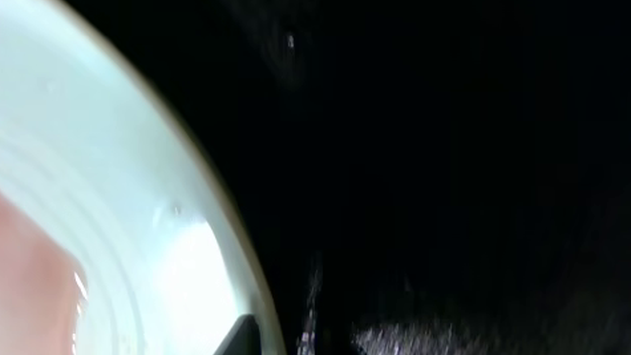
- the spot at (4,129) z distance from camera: 9.1 centimeters
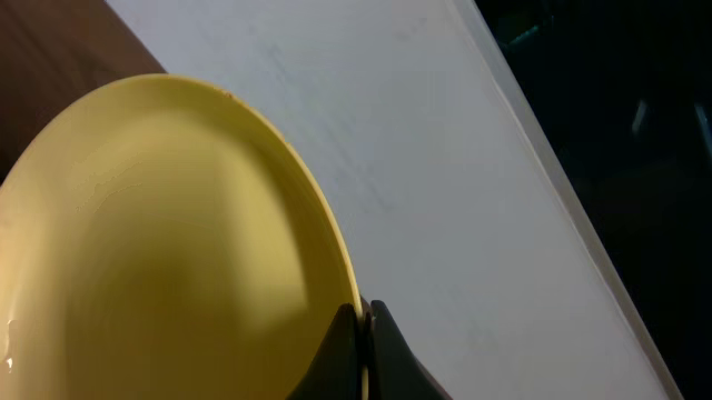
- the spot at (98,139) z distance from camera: 13.6 centimeters
